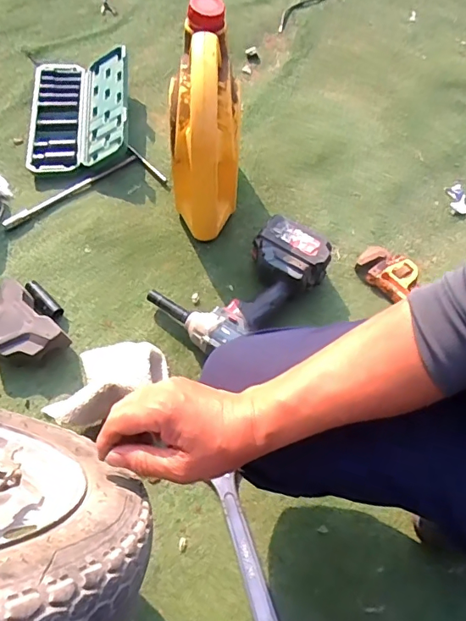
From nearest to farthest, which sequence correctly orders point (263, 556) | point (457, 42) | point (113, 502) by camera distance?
1. point (113, 502)
2. point (263, 556)
3. point (457, 42)

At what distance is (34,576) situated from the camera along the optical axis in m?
0.27

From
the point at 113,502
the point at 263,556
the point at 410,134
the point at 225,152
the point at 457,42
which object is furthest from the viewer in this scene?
the point at 457,42

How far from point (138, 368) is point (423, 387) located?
1.414 ft

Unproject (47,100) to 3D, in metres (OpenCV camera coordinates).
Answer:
(-0.383, -0.434, 1.011)

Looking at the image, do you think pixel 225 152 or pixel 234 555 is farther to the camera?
pixel 225 152

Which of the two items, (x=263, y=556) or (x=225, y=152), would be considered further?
(x=225, y=152)

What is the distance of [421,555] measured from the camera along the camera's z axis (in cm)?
66.0

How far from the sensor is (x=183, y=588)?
2.071ft

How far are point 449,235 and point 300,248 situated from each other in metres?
0.33

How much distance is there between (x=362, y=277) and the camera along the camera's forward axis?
85.0 centimetres

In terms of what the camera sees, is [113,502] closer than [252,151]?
Yes

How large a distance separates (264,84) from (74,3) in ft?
1.75

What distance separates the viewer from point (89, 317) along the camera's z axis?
31.43 inches

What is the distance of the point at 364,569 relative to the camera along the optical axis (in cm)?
65.0

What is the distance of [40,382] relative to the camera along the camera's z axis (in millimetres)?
746

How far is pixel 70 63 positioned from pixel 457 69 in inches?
34.60

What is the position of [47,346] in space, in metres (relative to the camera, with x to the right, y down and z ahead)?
(-0.274, 0.053, 0.726)

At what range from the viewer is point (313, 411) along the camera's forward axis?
0.41 metres

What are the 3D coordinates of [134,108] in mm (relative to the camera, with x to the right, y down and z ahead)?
(-213, -436, 1058)

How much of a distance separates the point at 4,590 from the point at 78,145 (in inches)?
33.84

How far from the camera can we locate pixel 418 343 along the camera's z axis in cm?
38.6

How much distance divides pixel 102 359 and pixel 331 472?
16.24 inches
